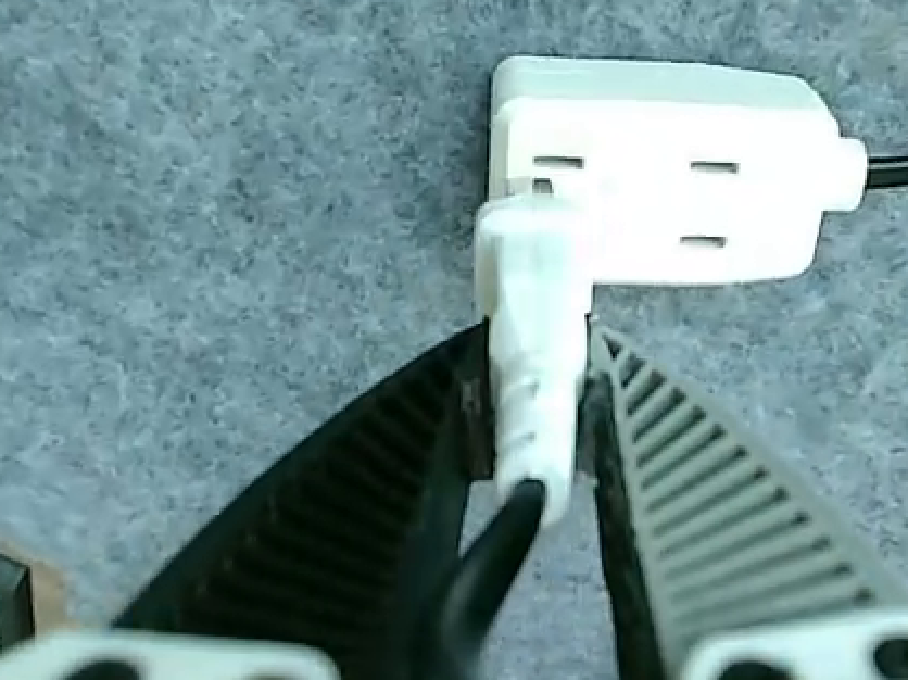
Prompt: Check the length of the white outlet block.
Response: 2.2 inches

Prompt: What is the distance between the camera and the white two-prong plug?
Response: 4.7 inches

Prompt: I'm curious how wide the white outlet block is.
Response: 1.3 inches

